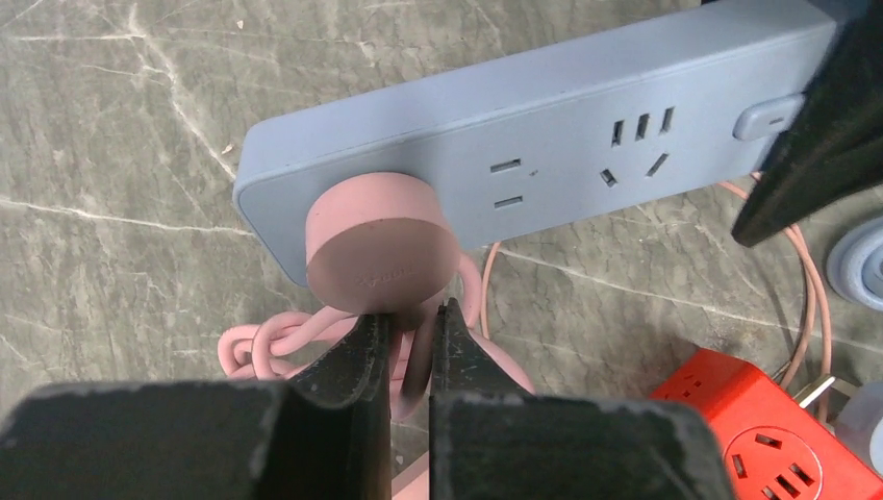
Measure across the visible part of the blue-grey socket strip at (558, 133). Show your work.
Real size ~ 4.6 cm
Edges: (537, 50), (581, 219)
Apparent size = sqrt((581 - 537)**2 + (219 - 50)**2) = 175 px
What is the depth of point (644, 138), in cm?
11.0
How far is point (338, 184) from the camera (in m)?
0.102
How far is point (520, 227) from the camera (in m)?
0.125
